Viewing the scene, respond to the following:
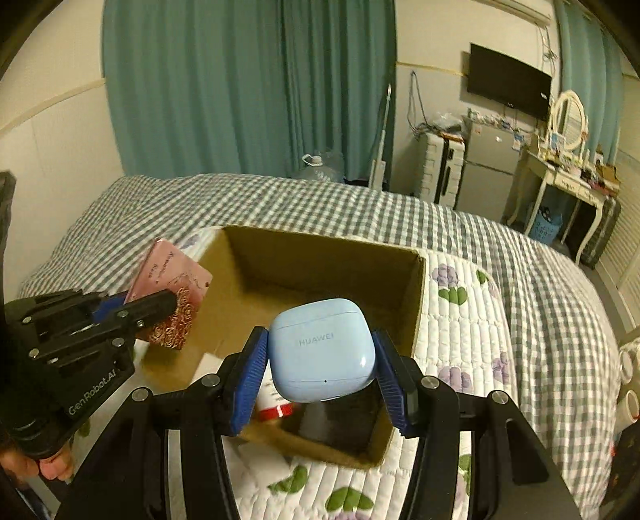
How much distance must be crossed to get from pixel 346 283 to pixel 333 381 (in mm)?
193

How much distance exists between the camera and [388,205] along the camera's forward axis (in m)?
0.45

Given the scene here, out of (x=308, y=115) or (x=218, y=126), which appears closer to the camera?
(x=218, y=126)

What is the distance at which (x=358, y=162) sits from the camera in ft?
6.72

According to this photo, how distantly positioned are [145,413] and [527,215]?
7.611ft

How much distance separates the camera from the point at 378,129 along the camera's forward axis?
5.947ft

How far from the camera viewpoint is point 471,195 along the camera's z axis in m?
1.47

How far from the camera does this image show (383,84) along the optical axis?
5.221 ft

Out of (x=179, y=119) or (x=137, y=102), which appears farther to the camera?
(x=179, y=119)

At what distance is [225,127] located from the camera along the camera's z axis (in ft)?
4.13

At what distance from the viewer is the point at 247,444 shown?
0.19 m

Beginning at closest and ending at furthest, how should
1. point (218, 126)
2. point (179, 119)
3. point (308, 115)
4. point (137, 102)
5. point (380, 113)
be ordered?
1. point (137, 102)
2. point (179, 119)
3. point (218, 126)
4. point (380, 113)
5. point (308, 115)

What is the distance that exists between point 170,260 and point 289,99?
85.22 inches

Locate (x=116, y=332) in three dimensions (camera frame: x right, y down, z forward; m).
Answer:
(-0.107, 0.037, 0.094)

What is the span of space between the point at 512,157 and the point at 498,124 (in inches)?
9.57

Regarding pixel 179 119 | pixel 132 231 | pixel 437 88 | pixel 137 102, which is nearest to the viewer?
pixel 132 231

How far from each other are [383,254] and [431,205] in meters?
0.31

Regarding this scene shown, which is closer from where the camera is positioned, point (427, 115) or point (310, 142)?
point (427, 115)

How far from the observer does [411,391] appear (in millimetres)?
69

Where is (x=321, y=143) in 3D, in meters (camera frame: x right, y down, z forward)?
(0.009, -1.039, 2.051)

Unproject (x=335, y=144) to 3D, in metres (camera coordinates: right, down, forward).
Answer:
(0.134, -1.008, 2.012)

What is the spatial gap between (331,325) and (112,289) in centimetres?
38.1

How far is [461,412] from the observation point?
0.06 meters
